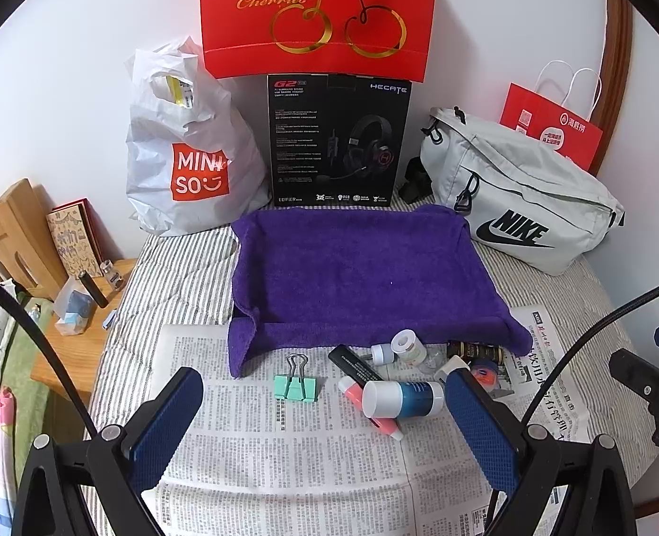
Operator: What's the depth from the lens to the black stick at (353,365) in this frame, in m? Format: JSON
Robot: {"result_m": 0.292}
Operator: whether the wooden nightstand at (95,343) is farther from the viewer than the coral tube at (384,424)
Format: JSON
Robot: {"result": true}
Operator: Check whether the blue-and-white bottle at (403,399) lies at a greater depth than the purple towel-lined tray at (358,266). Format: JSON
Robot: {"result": false}
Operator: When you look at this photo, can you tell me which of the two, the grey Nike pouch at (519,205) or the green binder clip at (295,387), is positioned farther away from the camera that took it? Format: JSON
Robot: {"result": "grey Nike pouch"}
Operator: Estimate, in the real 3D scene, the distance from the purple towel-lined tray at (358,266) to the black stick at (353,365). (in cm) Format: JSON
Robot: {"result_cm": 15.1}
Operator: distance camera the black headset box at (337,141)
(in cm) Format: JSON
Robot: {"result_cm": 42.0}
